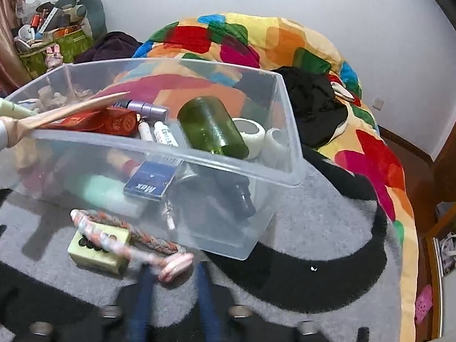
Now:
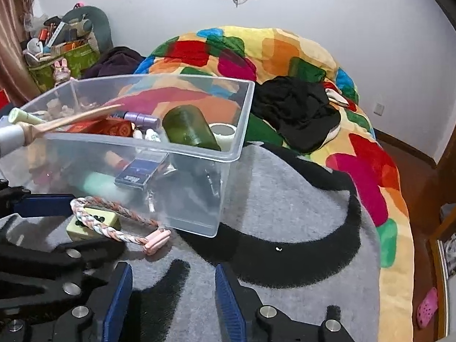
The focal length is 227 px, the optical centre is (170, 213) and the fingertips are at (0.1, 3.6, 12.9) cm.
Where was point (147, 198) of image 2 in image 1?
[165, 213]
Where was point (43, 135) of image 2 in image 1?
[31, 134]
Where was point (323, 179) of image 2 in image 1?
[348, 186]
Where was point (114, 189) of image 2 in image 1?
[122, 200]
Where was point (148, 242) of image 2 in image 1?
[167, 265]
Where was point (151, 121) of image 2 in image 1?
[159, 111]
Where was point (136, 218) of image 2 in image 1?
[148, 239]
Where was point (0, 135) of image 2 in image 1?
out of view
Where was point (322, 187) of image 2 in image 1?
[350, 195]
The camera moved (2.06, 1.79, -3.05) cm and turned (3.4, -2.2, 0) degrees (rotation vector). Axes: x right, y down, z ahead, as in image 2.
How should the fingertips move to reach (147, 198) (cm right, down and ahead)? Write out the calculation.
Same point in image 1: (165, 213)
Lens distortion: small
Corrected for the turn = (165, 213) rotated by (-3.4, 2.2, 0) degrees = (174, 226)
Parallax in y = 226 - 198 = 28 px
Pixels from centre = 226 - 213 = 13 px
Depth = (focal length * move down - pixels from centre * move ahead) / parallax = (227 * 1.79 - 13 * (-3.05)) / 28 = (406.33 - (-39.65)) / 28 = 445.98 / 28 = 15.9 cm
Right of the camera = (x - centre x) * depth / focal length = (147 - 170) * 15.9 / 227 = -1.6 cm
Down from the camera = (y - centre y) * depth / focal length = (198 - 213) * 15.9 / 227 = -1.1 cm
Offset = (right, down, depth) - fingertips = (-1.6, -1.1, 15.9) - (0.1, 3.6, 12.9) = (-1.7, -4.7, 3.0) cm
Is that point where the fingertips would close? no
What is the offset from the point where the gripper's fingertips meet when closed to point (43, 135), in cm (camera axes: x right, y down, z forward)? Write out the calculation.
Same point in image 1: (31, 134)
Lens distortion: too large to triangulate
Depth: about 13.9 cm
Right of the camera: about -9.3 cm
Down from the camera: about -5.6 cm
Offset = (right, down, depth) - fingertips = (-9.3, -5.6, 13.9) - (0.1, 3.6, 12.9) = (-9.4, -9.2, 1.0) cm
Is that point where the fingertips would close? no
